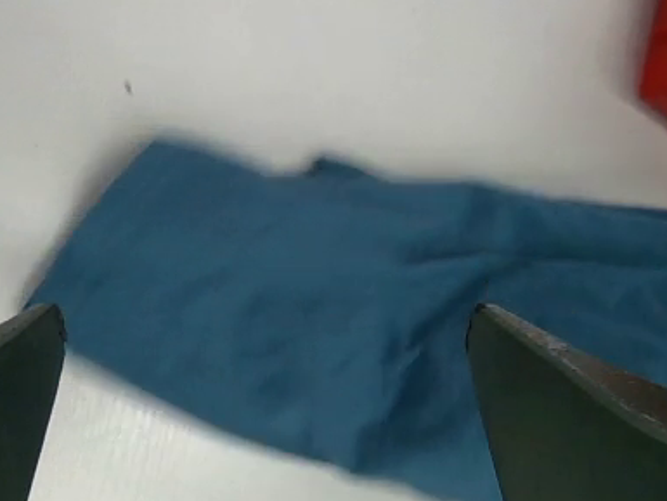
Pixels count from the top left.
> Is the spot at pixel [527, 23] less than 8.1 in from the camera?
No.
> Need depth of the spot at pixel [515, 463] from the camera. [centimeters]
12.5 cm.
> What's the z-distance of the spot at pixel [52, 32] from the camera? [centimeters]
28.7 cm.
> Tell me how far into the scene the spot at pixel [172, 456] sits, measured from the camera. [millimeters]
310 mm.
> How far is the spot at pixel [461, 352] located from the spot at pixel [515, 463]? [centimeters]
25.0 cm.
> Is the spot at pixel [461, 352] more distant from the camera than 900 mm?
No.
